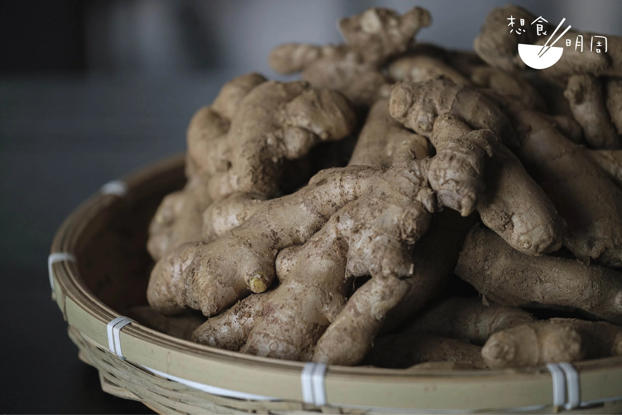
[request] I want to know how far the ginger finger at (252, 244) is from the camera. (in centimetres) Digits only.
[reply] 40.2
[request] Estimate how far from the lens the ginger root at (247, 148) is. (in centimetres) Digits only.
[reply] 43.6
